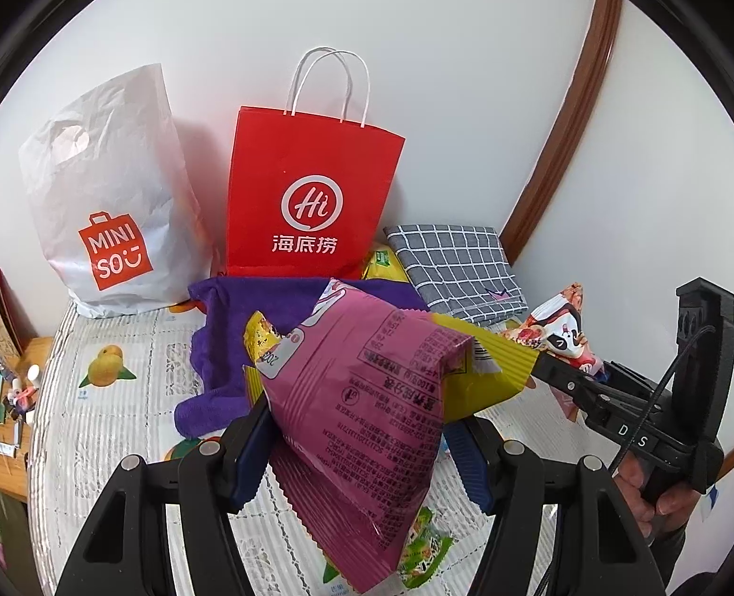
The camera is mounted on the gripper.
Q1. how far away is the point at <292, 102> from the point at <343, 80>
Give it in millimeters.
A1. 86 millimeters

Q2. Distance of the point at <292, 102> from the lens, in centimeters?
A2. 35.1 centimeters

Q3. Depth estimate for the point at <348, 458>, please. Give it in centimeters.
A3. 7.6 centimeters

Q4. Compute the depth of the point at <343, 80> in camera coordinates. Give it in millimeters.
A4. 353 millimeters

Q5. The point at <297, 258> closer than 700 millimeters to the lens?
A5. yes

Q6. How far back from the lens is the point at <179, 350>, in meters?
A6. 0.303 meters

